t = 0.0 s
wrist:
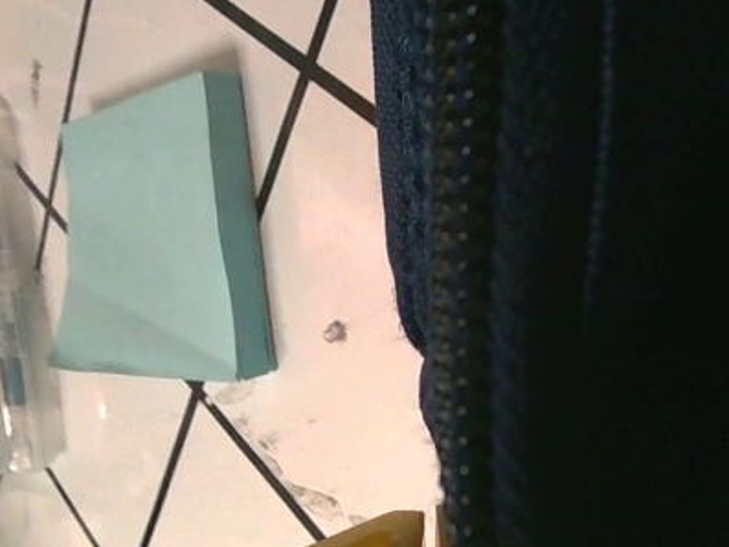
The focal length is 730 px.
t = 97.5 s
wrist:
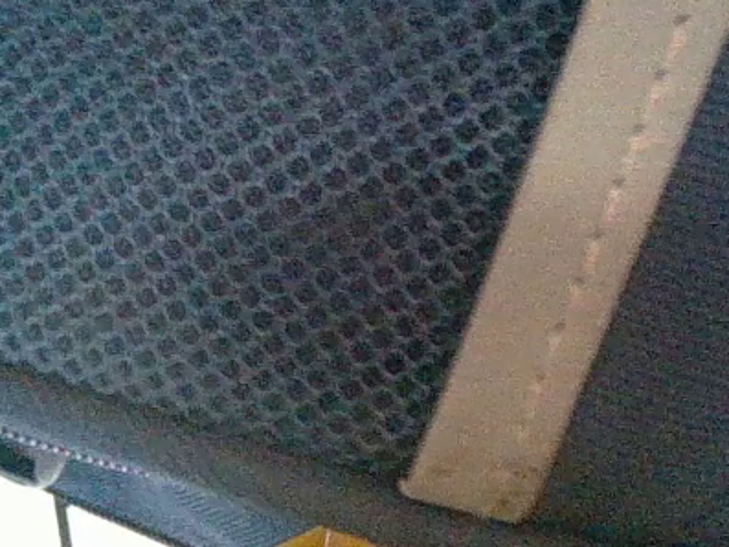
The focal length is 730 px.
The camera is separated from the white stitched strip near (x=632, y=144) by 60 mm.
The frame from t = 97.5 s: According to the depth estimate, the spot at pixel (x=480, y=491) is 68 mm from the camera.
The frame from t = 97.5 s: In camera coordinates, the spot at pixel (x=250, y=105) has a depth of 70 mm.
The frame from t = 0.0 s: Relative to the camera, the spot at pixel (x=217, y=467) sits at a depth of 211 mm.
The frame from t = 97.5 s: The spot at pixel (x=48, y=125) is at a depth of 75 mm.
